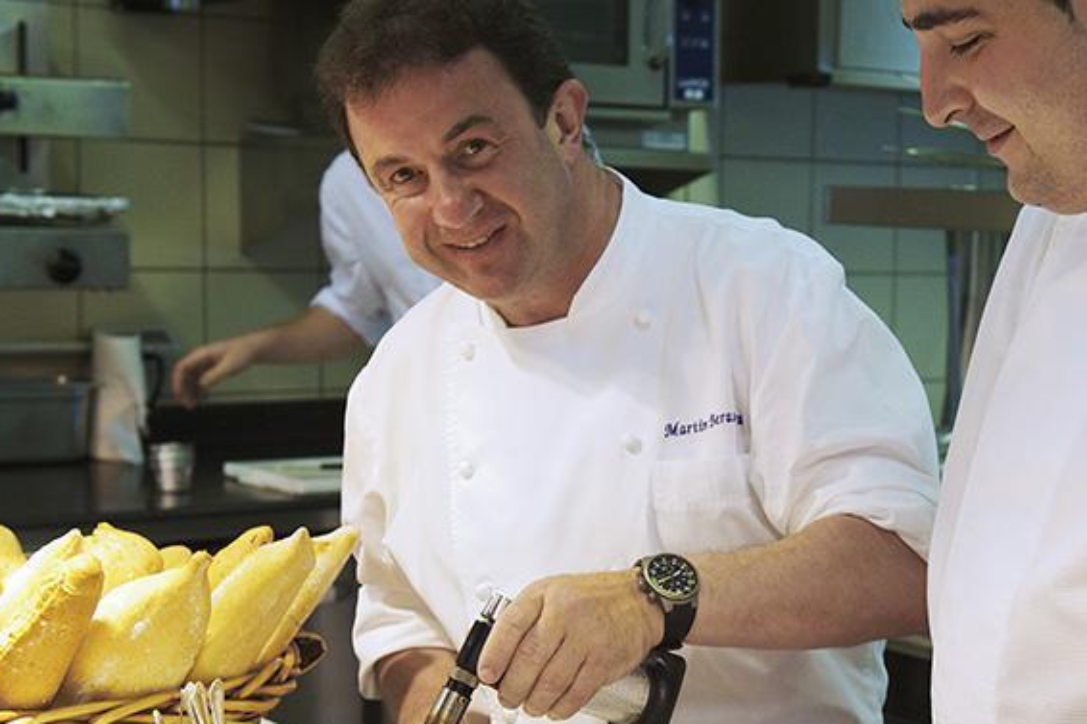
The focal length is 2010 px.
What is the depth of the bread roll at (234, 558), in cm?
177.2
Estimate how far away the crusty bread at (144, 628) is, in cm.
163.1
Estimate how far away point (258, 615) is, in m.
1.717
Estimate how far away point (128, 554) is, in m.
1.790
